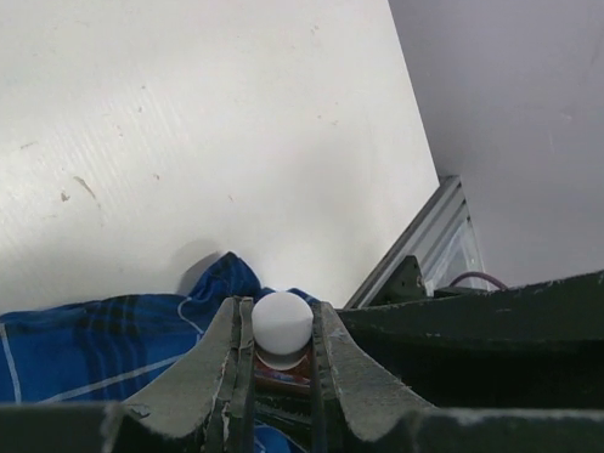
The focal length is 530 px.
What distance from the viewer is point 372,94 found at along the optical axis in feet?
2.019

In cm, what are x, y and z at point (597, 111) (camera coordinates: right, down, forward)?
(37.0, -14.4, 66.9)

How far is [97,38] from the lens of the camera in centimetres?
34.4

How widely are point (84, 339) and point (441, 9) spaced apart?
600 millimetres

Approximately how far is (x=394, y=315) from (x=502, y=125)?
2.075 feet

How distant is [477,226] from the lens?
838mm

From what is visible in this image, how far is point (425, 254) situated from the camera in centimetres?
69.9

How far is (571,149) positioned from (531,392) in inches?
25.02

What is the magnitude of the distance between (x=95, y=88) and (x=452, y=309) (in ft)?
0.904

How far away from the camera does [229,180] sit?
42.8 centimetres

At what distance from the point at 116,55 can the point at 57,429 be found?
1.189ft

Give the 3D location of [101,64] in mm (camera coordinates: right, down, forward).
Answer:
(-131, -105, 345)

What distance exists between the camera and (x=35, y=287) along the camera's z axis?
0.986 feet

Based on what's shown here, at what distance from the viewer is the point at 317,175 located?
0.523m

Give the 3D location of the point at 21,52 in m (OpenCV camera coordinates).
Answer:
(-0.163, -0.101, 0.304)

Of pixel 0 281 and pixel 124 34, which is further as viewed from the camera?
pixel 124 34

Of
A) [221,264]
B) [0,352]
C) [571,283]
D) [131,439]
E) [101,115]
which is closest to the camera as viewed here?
[131,439]

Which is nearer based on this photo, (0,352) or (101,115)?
(0,352)

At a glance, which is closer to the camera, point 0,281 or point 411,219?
point 0,281

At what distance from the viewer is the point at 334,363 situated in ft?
0.309

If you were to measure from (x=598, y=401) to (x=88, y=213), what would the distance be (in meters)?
0.291

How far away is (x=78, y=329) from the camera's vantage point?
28.1 cm

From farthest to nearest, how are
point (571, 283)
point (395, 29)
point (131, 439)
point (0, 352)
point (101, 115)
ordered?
point (395, 29)
point (101, 115)
point (0, 352)
point (571, 283)
point (131, 439)
